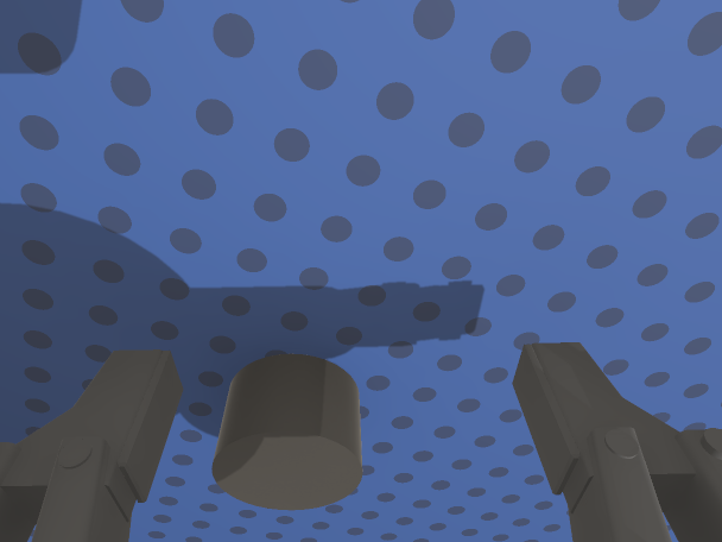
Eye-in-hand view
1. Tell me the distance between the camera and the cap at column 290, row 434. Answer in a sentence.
It's about 106 mm away.
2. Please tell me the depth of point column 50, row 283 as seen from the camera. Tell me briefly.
106 mm, roughly.
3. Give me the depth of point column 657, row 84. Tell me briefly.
Close to 83 mm.
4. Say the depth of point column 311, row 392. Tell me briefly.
Approximately 115 mm.
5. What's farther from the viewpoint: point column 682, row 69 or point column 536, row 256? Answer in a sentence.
It would be point column 536, row 256.
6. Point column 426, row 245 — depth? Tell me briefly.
103 mm, roughly.
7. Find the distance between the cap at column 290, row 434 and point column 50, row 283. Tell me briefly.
Estimated: 65 mm.
